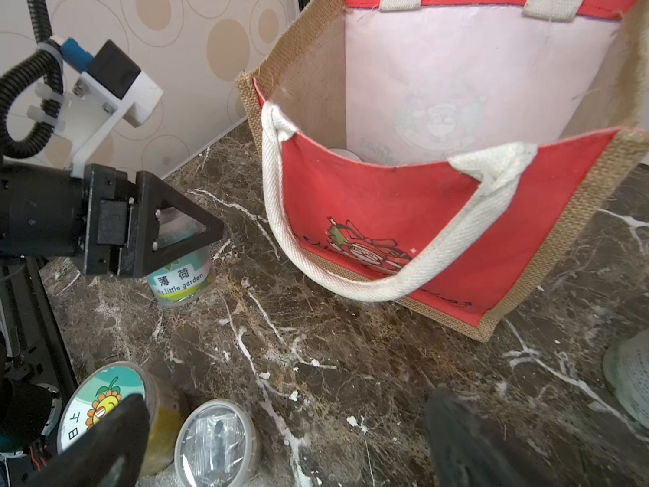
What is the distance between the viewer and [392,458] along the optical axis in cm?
28.2

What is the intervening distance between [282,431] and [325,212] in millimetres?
214

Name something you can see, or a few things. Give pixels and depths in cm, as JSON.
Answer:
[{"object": "green-labelled seed jar", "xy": [184, 280], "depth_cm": 21.1}]

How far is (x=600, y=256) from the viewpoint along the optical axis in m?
0.380

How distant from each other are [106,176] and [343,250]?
20.9 cm

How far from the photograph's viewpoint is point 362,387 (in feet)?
1.035

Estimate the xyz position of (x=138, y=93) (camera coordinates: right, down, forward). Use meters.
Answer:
(-0.130, -0.098, 0.186)

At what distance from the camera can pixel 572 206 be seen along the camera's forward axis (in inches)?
7.22

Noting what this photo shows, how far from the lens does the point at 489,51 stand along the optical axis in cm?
30.8

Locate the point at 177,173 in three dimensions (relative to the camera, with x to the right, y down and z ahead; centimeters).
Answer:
(-28.8, -12.8, 53.5)

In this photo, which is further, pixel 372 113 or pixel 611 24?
pixel 372 113

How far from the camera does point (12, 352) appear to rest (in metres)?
0.352

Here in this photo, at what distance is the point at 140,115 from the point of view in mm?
192

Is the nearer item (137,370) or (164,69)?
(137,370)

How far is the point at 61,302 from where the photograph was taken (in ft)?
1.302

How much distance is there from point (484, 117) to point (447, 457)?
0.338 metres

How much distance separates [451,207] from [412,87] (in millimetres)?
235

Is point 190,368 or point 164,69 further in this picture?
point 164,69
